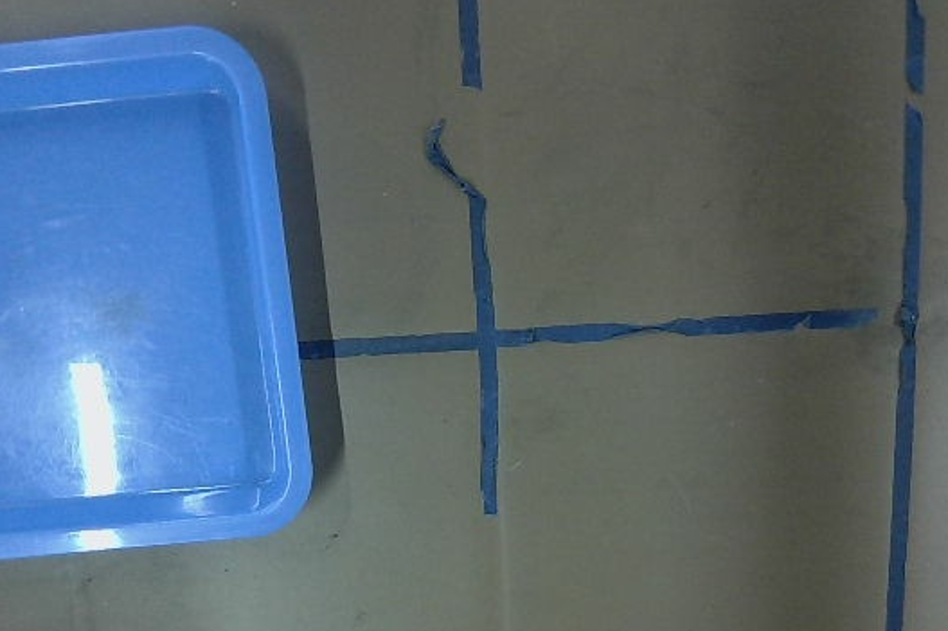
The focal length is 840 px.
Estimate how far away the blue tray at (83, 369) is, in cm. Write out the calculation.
True size ≈ 26.3 cm
Edge pixels: (45, 41), (91, 549)
Size in the image = √((91 - 45)² + (549 - 41)²) = 510 px
Depth = focal length · true size / size in the image = 840 · 26.3 / 510 = 43.3 cm
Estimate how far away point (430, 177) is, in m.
0.452
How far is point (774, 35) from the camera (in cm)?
44.0
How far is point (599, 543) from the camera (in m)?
0.490
